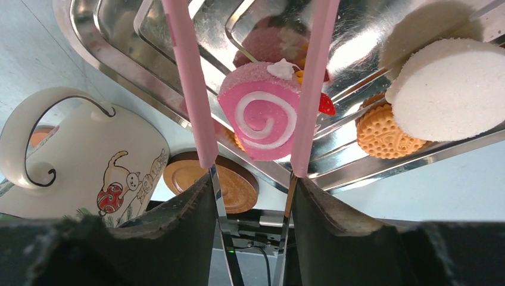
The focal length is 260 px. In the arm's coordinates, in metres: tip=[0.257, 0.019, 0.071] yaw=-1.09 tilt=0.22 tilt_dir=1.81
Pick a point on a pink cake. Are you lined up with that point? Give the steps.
Pink cake: at (258, 98)
Going straight down, the gripper lands at: (260, 147)
Gap right in the image ≈ -0.002 m
Gap up in the image ≈ 0.034 m
Image right, in the arm's axes = (cos(yaw), sin(yaw)) = (cos(-1.09), sin(-1.09)) = (0.462, -0.887)
Image up, in the arm's axes = (-sin(yaw), cos(yaw)) = (0.887, 0.462)
Move = gap right × image right + gap up × image up = -0.002 × (0.462, -0.887) + 0.034 × (0.887, 0.462) = (0.029, 0.017) m
Target = tip + move = (0.257, 0.019) + (0.029, 0.017) = (0.286, 0.036) m
Distance to move = √(0.029² + 0.017²) = 0.034 m
Lined up (within 0.02 m)? 0.034 ≥ 0.02, so no
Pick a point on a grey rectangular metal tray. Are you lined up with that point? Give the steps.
Grey rectangular metal tray: at (114, 30)
Going straight down, the gripper lands at: (260, 147)
Gap right in the image ≈ -0.107 m
Gap up in the image ≈ 0.050 m
Image right, in the arm's axes = (cos(yaw), sin(yaw)) = (cos(-1.09), sin(-1.09)) = (0.462, -0.887)
Image up, in the arm's axes = (-sin(yaw), cos(yaw)) = (0.887, 0.462)
Move = gap right × image right + gap up × image up = -0.107 × (0.462, -0.887) + 0.050 × (0.887, 0.462) = (-0.005, 0.118) m
Target = tip + move = (0.257, 0.019) + (-0.005, 0.118) = (0.252, 0.137) m
Distance to move = √((-0.005)² + 0.118²) = 0.118 m
Lined up (within 0.02 m)? 0.118 ≥ 0.02, so no
